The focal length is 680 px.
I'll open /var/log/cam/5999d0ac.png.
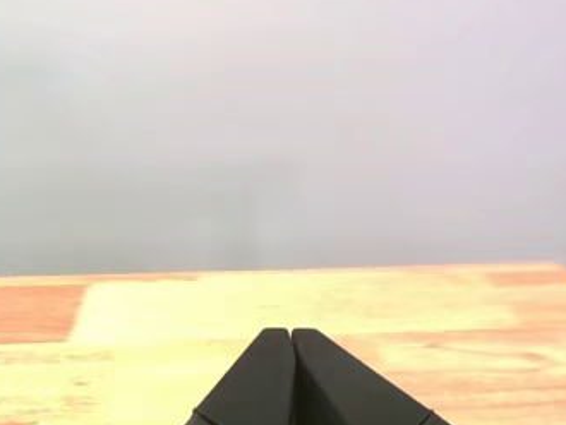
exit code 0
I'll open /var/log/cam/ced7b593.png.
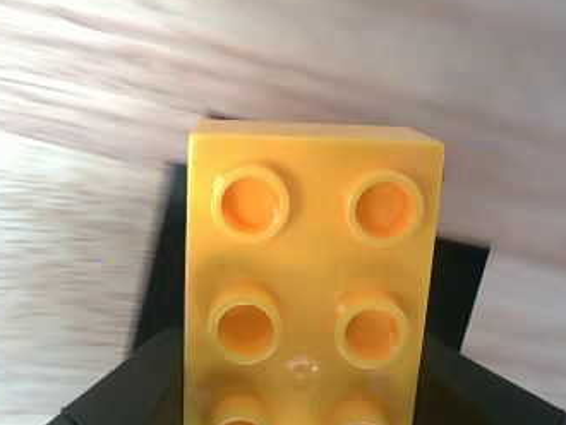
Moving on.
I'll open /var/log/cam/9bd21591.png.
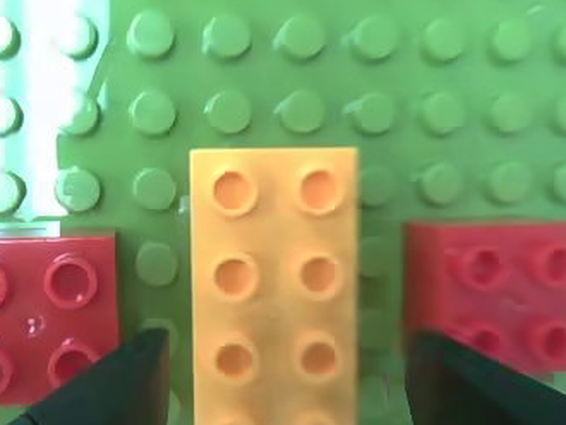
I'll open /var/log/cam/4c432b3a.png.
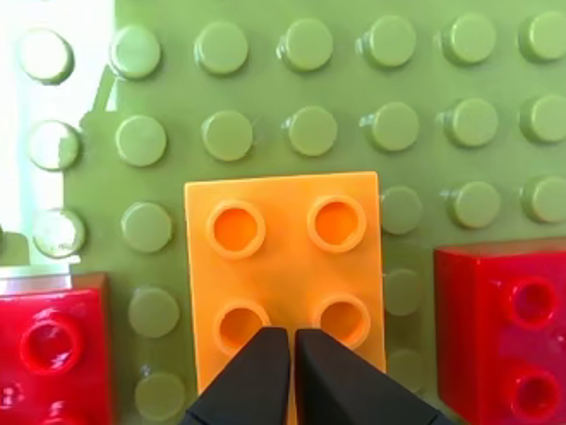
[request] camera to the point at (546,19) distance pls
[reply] 0.133 m.
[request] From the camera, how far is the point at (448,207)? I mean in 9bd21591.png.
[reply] 0.156 m.
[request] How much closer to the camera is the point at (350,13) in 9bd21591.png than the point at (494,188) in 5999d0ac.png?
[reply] 0.913 m.
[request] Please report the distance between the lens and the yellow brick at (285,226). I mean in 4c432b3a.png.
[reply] 0.111 m.
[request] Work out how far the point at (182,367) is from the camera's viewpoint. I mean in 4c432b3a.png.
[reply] 0.127 m.
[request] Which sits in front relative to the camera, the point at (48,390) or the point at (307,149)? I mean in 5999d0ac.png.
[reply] The point at (48,390).
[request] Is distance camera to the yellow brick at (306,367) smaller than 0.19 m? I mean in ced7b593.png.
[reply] Yes.
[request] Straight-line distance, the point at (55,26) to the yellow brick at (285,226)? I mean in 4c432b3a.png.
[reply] 0.055 m.
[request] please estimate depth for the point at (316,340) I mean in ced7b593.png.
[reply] 0.089 m.
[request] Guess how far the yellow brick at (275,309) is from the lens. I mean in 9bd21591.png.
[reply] 0.127 m.
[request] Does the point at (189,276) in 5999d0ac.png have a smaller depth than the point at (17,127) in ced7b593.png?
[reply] No.
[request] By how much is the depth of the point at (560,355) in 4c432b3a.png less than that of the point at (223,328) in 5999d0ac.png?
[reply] 0.326 m.
